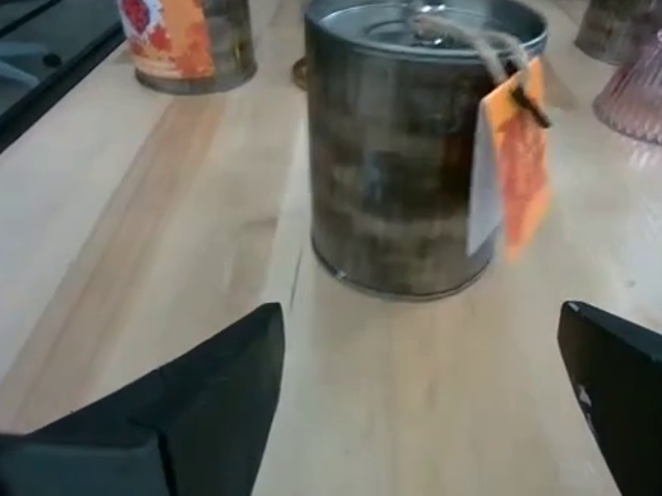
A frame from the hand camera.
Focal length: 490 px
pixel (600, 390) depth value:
0.09 metres
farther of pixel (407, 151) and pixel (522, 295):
pixel (522, 295)
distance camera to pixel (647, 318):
0.17 metres
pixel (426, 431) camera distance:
0.14 metres
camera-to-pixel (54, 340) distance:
0.17 metres
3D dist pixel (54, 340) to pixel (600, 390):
0.16 metres
